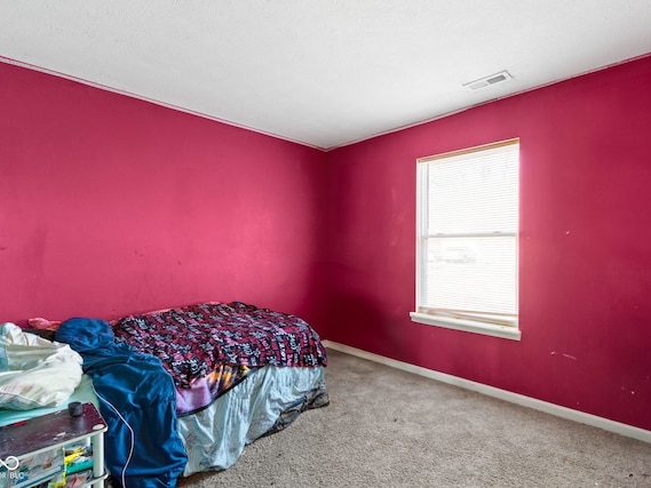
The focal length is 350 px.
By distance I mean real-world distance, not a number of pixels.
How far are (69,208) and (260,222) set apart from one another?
5.45ft

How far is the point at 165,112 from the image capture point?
313 centimetres

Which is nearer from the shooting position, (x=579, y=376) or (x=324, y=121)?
(x=579, y=376)

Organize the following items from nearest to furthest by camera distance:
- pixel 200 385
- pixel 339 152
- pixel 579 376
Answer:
pixel 200 385 → pixel 579 376 → pixel 339 152

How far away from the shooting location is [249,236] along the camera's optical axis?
3.74 m

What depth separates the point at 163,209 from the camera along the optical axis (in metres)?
3.13

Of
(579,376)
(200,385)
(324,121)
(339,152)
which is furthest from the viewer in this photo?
(339,152)

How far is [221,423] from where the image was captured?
83.6 inches

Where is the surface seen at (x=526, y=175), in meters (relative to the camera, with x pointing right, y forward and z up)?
(1.60, 2.72, 0.55)

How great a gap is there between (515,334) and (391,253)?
4.56 ft

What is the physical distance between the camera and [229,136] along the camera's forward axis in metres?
3.56

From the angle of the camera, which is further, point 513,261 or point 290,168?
point 290,168

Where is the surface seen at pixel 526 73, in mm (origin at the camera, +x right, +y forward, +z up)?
(1445, 2458, 1222)

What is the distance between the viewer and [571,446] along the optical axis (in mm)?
2142

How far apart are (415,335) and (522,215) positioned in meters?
1.50

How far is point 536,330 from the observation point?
2.68m

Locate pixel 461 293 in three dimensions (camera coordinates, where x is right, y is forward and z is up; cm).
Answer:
(124, 314, -45)

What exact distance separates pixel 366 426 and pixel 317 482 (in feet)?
2.14

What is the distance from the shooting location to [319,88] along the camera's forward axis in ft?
9.08

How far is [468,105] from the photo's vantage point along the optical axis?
9.89ft

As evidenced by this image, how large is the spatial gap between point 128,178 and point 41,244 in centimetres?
77

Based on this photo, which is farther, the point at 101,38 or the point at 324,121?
the point at 324,121

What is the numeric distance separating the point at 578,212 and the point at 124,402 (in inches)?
121
